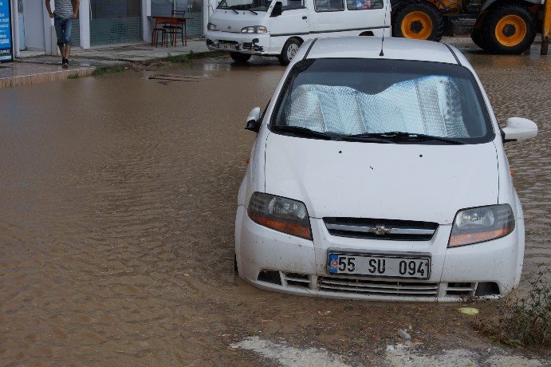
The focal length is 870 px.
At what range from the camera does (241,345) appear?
14.7 feet

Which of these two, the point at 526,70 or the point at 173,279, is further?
the point at 526,70

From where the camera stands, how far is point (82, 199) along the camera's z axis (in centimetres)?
740

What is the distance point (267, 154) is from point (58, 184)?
123 inches

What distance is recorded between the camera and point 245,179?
569cm

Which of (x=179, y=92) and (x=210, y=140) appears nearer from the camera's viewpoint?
(x=210, y=140)

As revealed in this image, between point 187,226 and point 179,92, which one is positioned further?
point 179,92

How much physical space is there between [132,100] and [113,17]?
962 cm

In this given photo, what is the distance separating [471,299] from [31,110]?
28.8 ft

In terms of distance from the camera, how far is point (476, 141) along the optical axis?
18.4 ft

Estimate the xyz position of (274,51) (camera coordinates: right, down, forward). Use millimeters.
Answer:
(-20, -2871, 18997)

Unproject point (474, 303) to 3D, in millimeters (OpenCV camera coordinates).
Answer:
(1160, 702, 5074)

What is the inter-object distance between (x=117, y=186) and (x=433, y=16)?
638 inches

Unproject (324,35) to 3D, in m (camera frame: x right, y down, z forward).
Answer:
(1.11, -3.33, 19.70)

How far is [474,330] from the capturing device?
480 cm

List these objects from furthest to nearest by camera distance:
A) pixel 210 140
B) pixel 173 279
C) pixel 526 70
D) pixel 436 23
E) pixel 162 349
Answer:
pixel 436 23, pixel 526 70, pixel 210 140, pixel 173 279, pixel 162 349

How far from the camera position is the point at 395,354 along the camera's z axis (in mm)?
4460

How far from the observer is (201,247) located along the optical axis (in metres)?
6.14

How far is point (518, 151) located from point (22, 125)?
241 inches

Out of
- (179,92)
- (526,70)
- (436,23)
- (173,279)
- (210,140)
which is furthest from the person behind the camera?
(436,23)

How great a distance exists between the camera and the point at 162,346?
14.6 ft

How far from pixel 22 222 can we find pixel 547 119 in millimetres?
8036

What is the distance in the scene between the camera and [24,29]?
64.5ft
